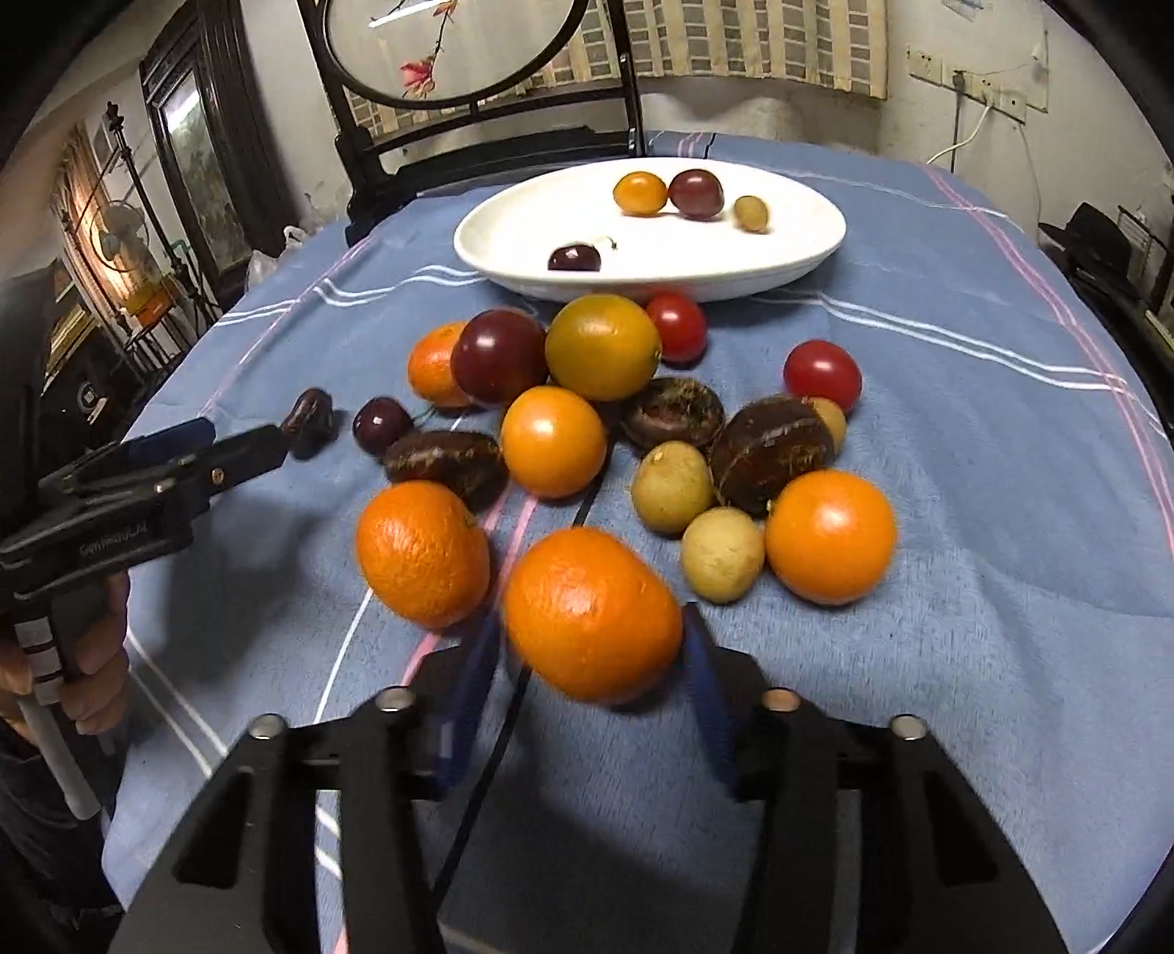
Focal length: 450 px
Out of the tangerine at (593, 621) and the small yellow fruit at (723, 551), the one further from the camera is the small yellow fruit.
The distance between the camera and the red tomato at (817, 369) comes out to 14.8 centimetres.
The tangerine at (593, 621) is roughly 4.2 centimetres across.
To fit around the small yellow fruit at (723, 551), the fingers should spread 2.4 centimetres.
